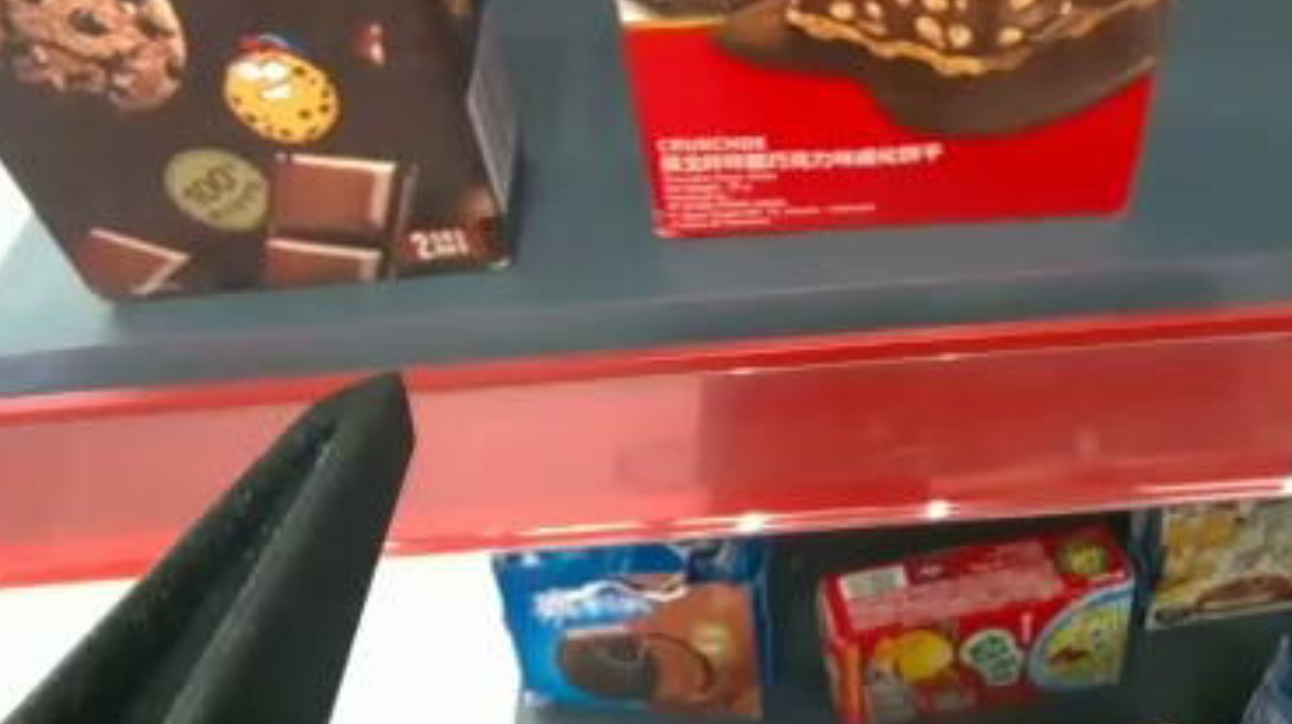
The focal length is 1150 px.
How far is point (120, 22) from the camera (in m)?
0.165
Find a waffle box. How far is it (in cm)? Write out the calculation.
Pixel: (891, 1)
Edge pixels: (628, 41), (1160, 41)
Size in the image = 1160 − 628 = 532 px
Physical size ≈ 8.4 cm
Distance = focal length × physical size ÷ size in the image = 1150 × 8.4 ÷ 532 = 18.2 cm
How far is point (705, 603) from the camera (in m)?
0.504
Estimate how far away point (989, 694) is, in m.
0.534
